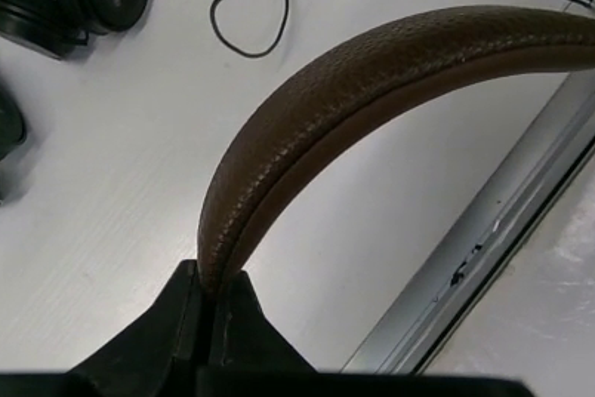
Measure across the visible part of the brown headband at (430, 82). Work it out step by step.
Real size ≈ 7.9 cm
Opposite edges: (201, 211), (555, 12)
Apparent size = √((555 − 201)² + (211 − 12)²) = 406 px
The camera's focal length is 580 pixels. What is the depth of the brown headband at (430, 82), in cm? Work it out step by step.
Depth = focal length × real size ÷ apparent size = 580 × 7.9 ÷ 406 = 11.3 cm
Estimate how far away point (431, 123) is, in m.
0.403
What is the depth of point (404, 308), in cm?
40.2
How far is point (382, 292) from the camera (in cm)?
40.3
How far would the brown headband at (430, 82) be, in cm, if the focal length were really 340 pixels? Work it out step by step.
Depth = focal length × real size ÷ apparent size = 340 × 7.9 ÷ 406 = 6.6 cm
